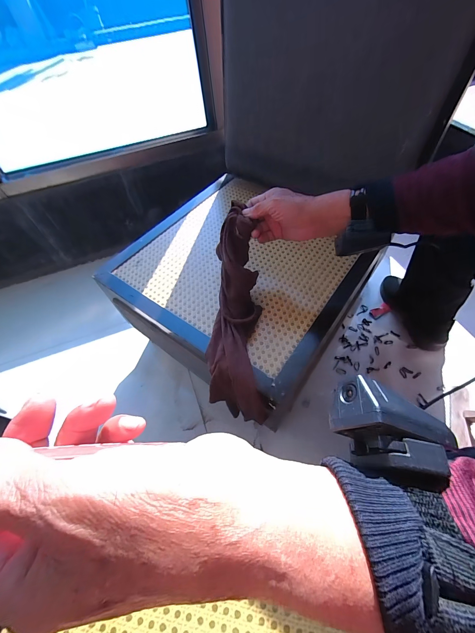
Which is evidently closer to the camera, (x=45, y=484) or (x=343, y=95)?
(x=45, y=484)

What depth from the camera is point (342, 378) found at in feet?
2.331

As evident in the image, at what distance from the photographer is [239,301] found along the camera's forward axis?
0.466m

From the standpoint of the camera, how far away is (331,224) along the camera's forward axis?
0.403 meters

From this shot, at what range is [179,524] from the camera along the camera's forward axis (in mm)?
88

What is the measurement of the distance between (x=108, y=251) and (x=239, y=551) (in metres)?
1.162

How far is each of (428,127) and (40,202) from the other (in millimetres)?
1071

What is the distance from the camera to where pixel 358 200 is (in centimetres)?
37.1

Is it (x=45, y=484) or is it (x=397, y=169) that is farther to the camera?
(x=397, y=169)

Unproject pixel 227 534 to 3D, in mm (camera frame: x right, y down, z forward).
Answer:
(-4, 77, 93)

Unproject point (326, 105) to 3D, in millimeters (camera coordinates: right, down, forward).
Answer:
(175, -417, 517)

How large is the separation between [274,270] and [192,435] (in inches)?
17.69

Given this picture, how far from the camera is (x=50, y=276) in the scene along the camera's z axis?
3.325 feet

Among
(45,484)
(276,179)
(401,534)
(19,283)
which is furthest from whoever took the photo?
(19,283)

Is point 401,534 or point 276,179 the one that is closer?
point 401,534

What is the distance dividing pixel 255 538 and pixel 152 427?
62.2cm

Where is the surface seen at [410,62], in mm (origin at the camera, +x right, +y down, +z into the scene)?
(272, -398, 411)

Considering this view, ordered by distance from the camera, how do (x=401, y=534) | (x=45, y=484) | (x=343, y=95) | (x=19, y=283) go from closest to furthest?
(x=45, y=484) → (x=401, y=534) → (x=343, y=95) → (x=19, y=283)

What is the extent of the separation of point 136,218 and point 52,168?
0.985ft

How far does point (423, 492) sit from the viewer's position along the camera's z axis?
0.415 feet

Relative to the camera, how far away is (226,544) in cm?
9.2

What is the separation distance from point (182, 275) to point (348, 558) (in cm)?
53.5

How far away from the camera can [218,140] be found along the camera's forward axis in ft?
2.966
